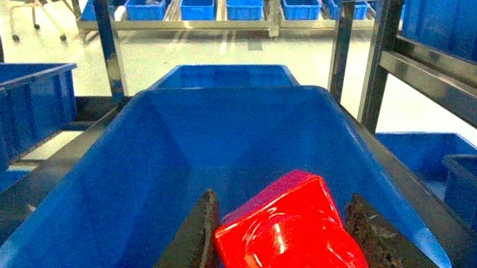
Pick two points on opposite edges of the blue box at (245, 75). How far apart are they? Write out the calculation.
Physical size ≈ 32.7 cm
Edge pixels: (163, 77), (291, 74)
Size in pixels = √((291 - 163)² + (77 - 74)²) = 128 px
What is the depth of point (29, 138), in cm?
84.1
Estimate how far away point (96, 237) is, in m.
0.38
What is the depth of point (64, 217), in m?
0.32
